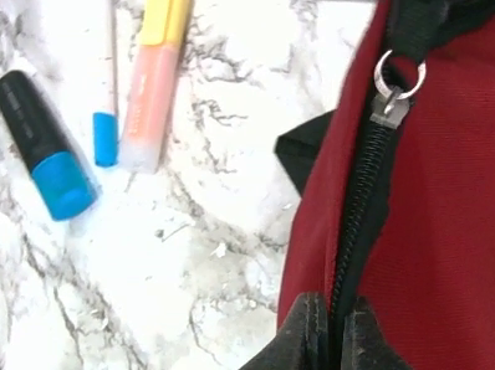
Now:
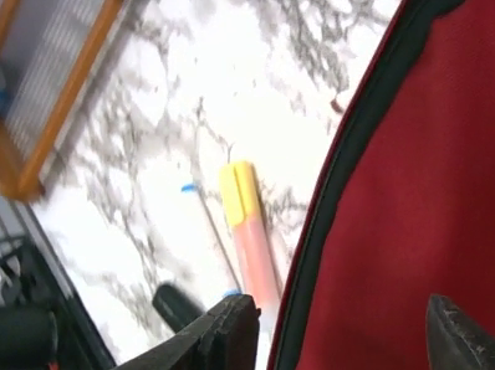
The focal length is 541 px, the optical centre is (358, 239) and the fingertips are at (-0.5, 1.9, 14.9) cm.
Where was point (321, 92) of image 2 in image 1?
out of view
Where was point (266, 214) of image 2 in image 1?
[186, 53]
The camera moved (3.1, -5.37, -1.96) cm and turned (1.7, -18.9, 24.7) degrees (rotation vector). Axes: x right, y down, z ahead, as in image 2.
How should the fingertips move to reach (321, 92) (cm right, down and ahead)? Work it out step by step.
In image 1: out of view, so can't triangulate
Depth ≈ 34.5 cm
Right of the camera = (x - centre x) · depth / focal length = (321 - 358) · 34.5 / 541 = -2.4 cm
Down from the camera = (y - centre y) · depth / focal length = (92 - 239) · 34.5 / 541 = -9.4 cm
From the fingertips = (right, down, depth) - fingertips = (-2.4, -9.4, 34.5) - (-0.5, 1.9, 14.9) = (-1.9, -11.3, 19.6) cm
Would the fingertips close on that exact spot? no
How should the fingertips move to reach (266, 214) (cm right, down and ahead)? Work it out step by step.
In image 1: (186, 53)
Lens distortion: small
Without the rotation = (186, 53) rotated by (-1.7, 18.9, -24.7) degrees = (312, 128)
Parallax in y = 128 - 214 = -86 px
Pixels from centre = 128 - 239 = -111 px
Depth = (focal length · move down - pixels from centre · move ahead) / parallax = (541 · (-5.37) - (-111) · (-1.96)) / (-86) = (-2905.17 - 217.56) / (-86) = -3122.73 / (-86) = 36.3 cm
Right of the camera = (x - centre x) · depth / focal length = (266 - 358) · 36.3 / 541 = -6.2 cm
Down from the camera = (y - centre y) · depth / focal length = (214 - 239) · 36.3 / 541 = -1.7 cm
From the fingertips = (right, down, depth) - fingertips = (-6.2, -1.7, 36.3) - (-0.5, 1.9, 14.9) = (-5.7, -3.6, 21.4) cm
Would the fingertips close on that exact spot? no
